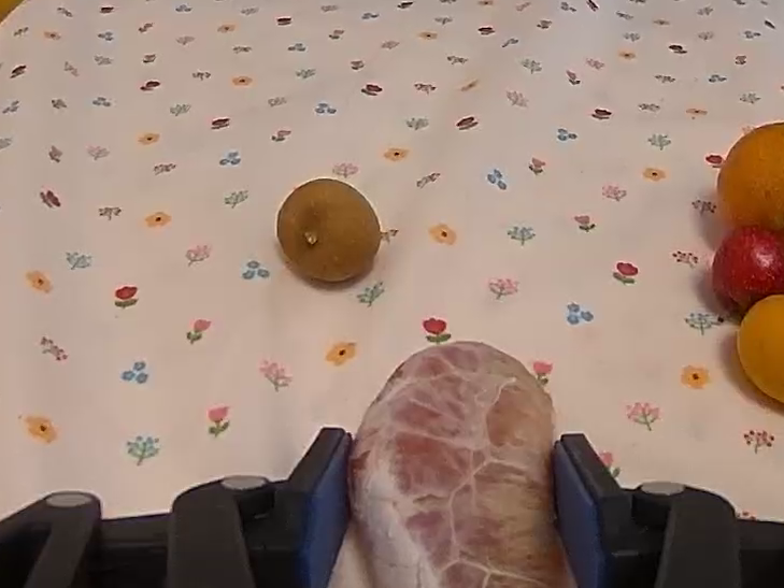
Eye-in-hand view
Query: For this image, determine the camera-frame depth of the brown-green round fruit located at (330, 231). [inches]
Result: 8.0
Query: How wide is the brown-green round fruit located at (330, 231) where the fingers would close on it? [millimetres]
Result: 27
